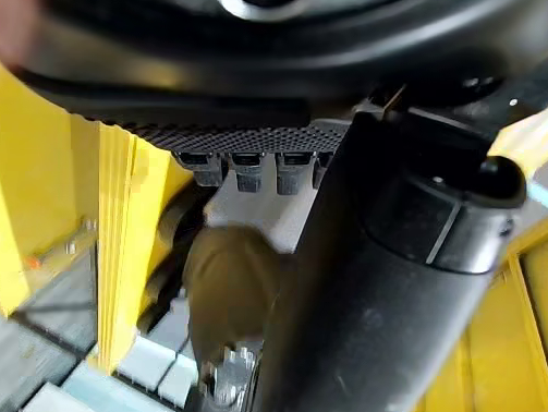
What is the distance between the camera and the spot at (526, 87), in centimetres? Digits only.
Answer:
5.9
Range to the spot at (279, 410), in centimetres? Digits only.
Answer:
8.7
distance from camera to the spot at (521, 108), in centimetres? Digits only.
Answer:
6.1
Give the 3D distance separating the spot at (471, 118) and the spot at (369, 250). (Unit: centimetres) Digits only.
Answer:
3.2
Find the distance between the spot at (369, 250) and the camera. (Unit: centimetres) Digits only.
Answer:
6.7
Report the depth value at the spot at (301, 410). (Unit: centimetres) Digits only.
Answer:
8.2
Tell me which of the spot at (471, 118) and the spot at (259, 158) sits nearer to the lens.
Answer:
spot at (471, 118)
